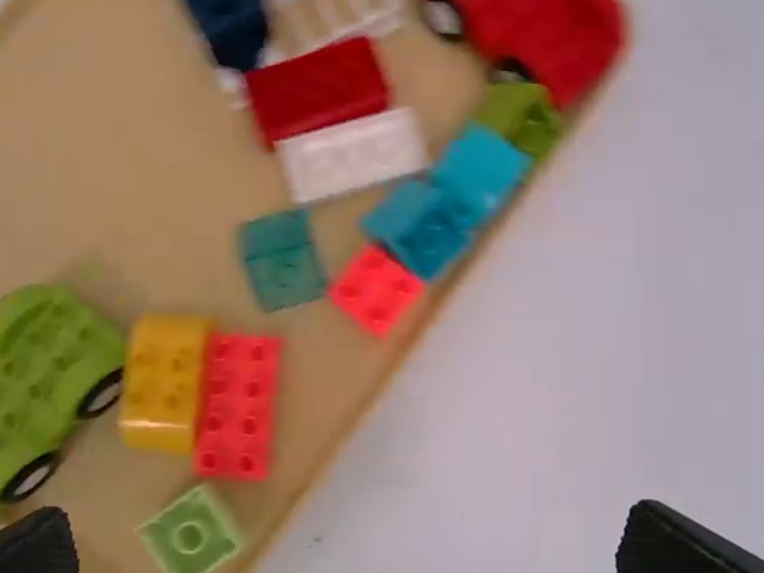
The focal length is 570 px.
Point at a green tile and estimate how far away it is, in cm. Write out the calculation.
Position in the image: (193, 537)
Opposite edges: (157, 559), (227, 514)
Size in pixels = sqrt((227 - 157)**2 + (559 - 514)**2) = 83 px
True size ~ 3.5 cm
Depth = focal length * true size / size in pixels = 570 * 3.5 / 83 = 24.0 cm
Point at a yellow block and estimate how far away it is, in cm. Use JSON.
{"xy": [165, 385], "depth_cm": 24.6}
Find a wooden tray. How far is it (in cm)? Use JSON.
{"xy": [146, 138], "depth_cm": 28.2}
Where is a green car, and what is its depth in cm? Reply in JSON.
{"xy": [16, 397], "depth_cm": 24.2}
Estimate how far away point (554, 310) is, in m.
0.269
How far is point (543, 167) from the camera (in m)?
0.267
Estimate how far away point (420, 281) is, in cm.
25.1
